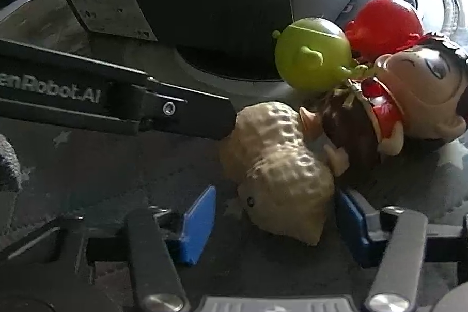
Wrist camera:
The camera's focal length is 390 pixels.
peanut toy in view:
yep
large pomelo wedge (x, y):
not visible
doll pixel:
(420, 98)
